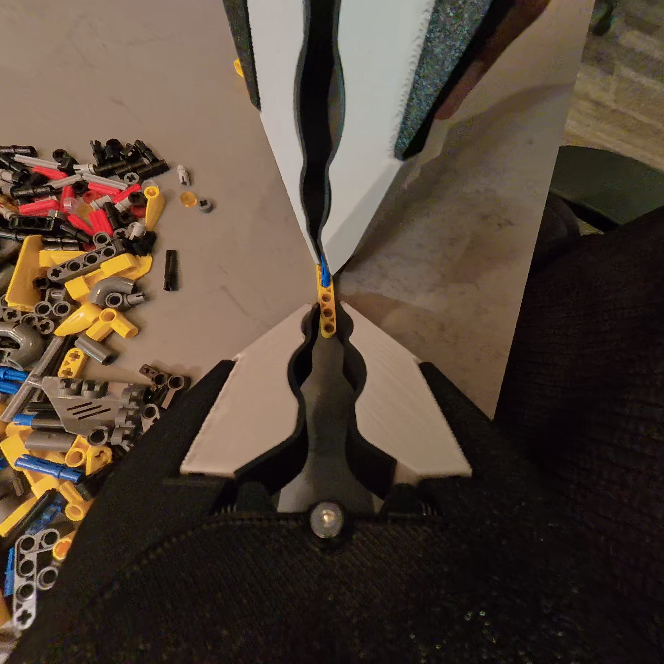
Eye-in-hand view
Looking through the camera, pixel (56, 526) is about 4.6 inches away.
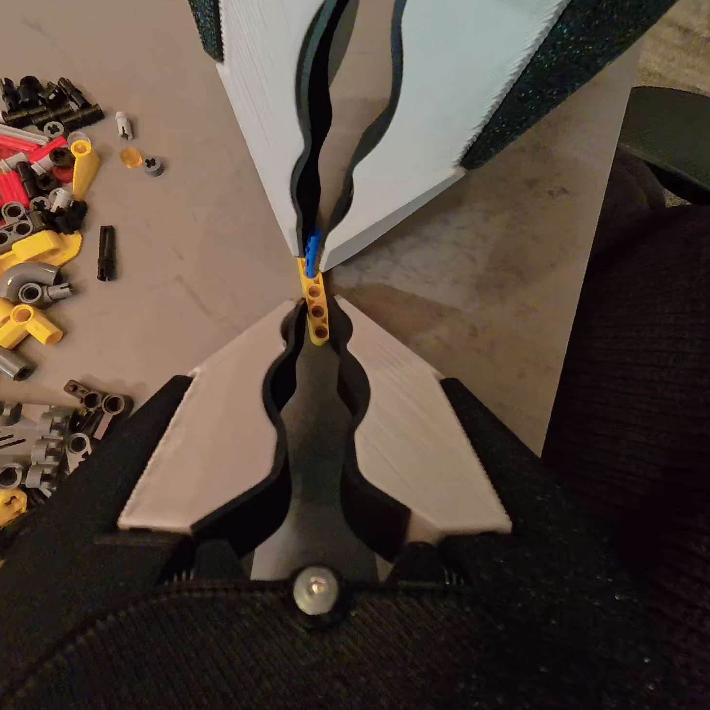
Looking through the camera, pixel (293, 200) is about 4.4 inches away.
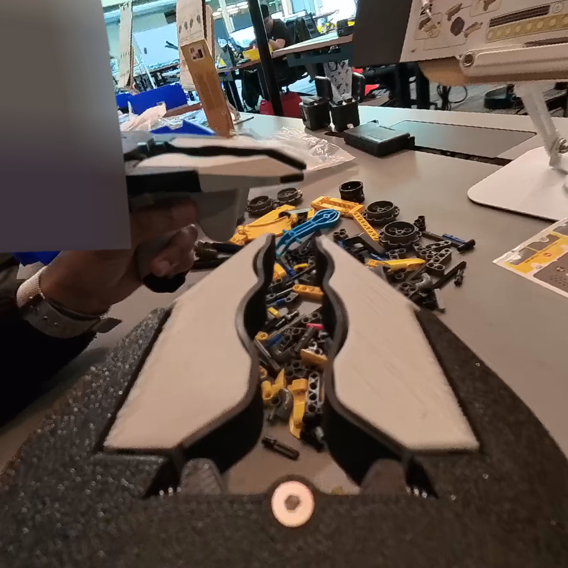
Looking through the camera, pixel (328, 194) is about 19.3 inches away.
